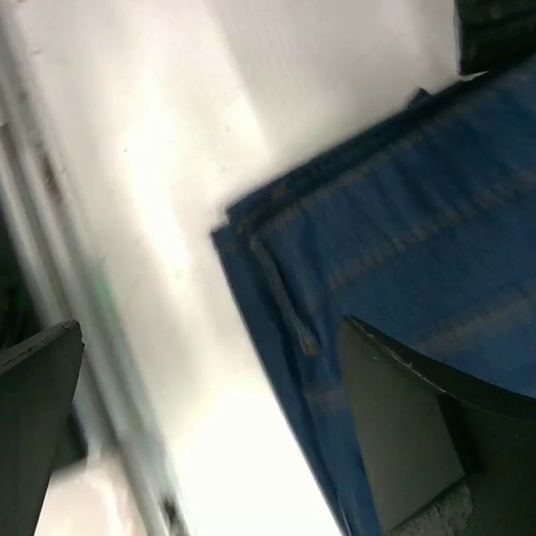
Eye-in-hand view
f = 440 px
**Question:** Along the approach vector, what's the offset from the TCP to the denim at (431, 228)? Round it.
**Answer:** About 8 cm

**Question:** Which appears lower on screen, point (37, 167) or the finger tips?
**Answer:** The finger tips

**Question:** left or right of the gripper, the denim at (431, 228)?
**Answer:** Right

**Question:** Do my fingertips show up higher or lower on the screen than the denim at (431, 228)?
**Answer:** Lower

